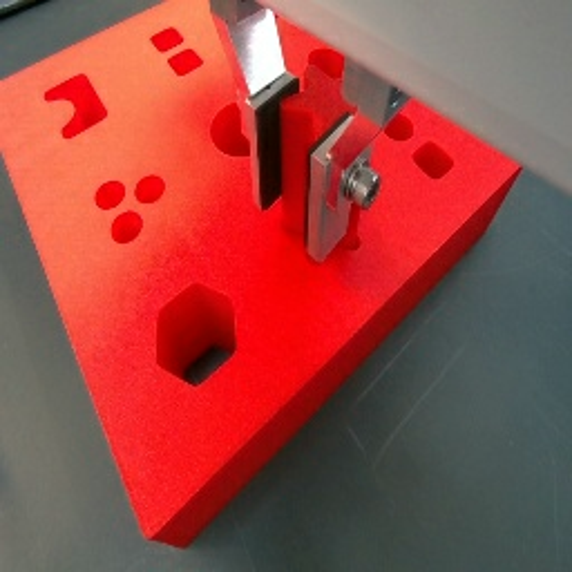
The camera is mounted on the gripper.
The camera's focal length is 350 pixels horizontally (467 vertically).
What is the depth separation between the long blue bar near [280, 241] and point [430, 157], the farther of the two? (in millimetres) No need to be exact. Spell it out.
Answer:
No long blue bar in view
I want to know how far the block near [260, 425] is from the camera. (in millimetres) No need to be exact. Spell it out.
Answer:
One hundred thirty-two millimetres
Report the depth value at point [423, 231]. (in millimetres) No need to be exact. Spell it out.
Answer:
One hundred seventy-two millimetres
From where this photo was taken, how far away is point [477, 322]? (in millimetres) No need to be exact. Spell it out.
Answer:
Two hundred six millimetres
